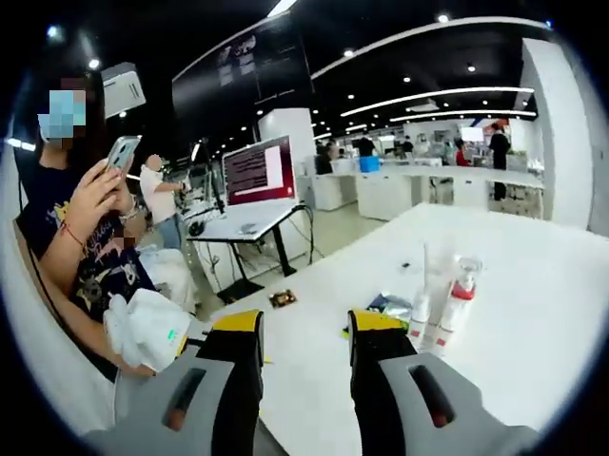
[request] Tell me the distance from the viewpoint to the packet seen at 390,306. Give it in centimeters.
[reply] 37.6cm
[request] How far off is point 248,251 from whoever took this picture (centimeters)?
[reply] 245.9cm
[request] camera to point 355,318 distance pls
Give it in centimeters.
[reply] 9.3cm
